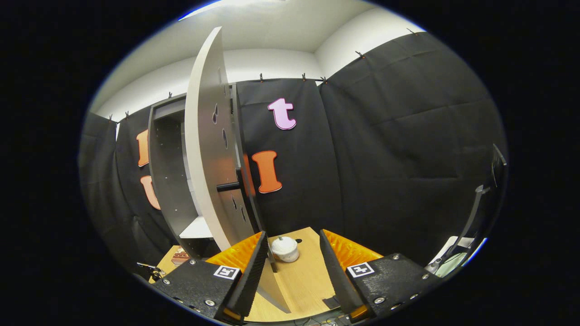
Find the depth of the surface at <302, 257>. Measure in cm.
approximately 52.6cm
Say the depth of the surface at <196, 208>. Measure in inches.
approximately 21.2in
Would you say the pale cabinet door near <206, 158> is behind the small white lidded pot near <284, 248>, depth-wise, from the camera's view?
nope
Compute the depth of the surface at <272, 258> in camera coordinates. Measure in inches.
approximately 17.1in
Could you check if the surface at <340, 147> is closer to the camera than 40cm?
nope
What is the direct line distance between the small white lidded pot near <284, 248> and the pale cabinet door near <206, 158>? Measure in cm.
approximately 53.1cm
